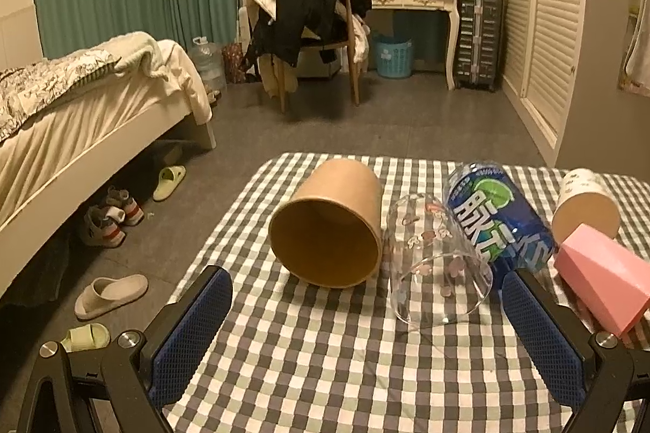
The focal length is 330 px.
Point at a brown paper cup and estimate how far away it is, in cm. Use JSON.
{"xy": [326, 235], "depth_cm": 31.1}
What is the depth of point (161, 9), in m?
2.725
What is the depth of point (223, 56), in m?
2.547
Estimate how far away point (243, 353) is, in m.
0.208
